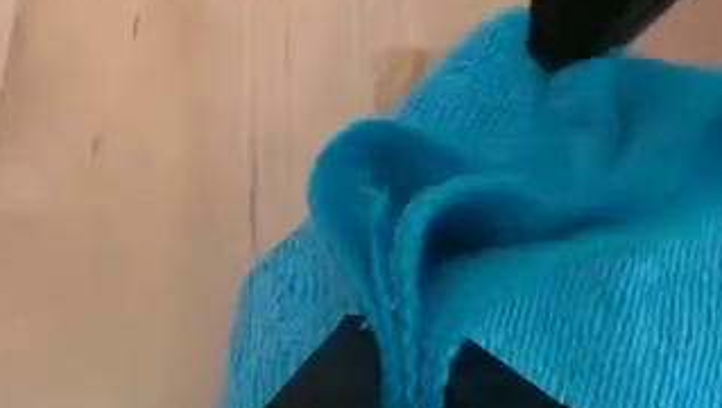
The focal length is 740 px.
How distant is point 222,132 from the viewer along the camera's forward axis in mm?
177

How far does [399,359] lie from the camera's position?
9.1 cm

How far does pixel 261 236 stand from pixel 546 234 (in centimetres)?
6.5

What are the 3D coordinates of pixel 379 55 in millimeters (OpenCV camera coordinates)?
(4, -38, 191)

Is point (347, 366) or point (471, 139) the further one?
point (471, 139)

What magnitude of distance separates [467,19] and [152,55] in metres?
0.084

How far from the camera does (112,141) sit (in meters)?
0.173

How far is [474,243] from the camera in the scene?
0.411 ft

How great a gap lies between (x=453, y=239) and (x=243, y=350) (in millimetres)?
56

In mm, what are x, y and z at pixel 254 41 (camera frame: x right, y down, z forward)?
(-28, -42, 189)

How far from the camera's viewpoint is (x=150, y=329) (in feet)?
0.510

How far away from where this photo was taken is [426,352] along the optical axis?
0.092 meters

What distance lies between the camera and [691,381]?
0.473 feet

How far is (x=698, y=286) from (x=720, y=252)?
0.010 metres

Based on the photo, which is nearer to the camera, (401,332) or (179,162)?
(401,332)

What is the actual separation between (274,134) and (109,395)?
7.1cm

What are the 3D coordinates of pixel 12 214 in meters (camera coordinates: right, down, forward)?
(-0.079, 0.002, 0.163)

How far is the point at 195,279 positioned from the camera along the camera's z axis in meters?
0.161

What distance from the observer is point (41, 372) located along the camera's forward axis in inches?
5.89

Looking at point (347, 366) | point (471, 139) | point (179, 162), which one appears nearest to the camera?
point (347, 366)

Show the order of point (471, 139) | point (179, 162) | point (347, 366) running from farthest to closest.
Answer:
1. point (179, 162)
2. point (471, 139)
3. point (347, 366)

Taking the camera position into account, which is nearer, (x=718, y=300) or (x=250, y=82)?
(x=718, y=300)

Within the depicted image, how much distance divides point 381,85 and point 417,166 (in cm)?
7.1
